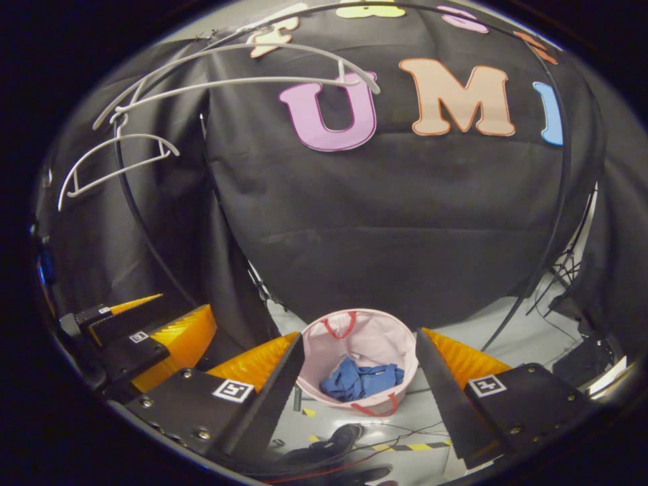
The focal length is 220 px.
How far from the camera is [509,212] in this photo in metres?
0.543

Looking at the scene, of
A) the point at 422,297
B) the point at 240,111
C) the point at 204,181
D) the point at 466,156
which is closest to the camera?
the point at 466,156

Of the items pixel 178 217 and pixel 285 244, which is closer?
pixel 178 217

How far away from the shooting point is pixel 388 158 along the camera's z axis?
1.886 ft

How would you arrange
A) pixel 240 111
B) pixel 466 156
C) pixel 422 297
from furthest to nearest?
pixel 422 297 → pixel 240 111 → pixel 466 156

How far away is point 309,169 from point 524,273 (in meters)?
1.075

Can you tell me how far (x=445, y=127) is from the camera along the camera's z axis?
460mm

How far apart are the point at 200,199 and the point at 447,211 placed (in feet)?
2.802

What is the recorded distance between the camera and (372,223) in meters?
0.702

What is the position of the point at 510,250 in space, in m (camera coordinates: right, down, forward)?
(0.745, 0.030, 0.631)

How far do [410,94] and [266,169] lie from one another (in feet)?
1.707

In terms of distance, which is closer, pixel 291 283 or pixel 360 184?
pixel 360 184

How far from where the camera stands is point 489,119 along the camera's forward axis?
1.285 feet

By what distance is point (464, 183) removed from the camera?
54.7 centimetres

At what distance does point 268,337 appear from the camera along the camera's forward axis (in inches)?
39.35

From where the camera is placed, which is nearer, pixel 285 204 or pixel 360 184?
pixel 360 184

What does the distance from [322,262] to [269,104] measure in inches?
26.55

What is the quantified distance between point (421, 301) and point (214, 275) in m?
0.889

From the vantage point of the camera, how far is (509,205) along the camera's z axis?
20.81 inches

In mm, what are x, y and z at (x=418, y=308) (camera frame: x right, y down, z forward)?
(436, 349, 898)

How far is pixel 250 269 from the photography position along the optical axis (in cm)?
92.2

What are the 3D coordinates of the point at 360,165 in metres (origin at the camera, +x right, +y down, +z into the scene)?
(0.104, -0.269, 0.608)

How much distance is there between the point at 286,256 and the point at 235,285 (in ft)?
0.863
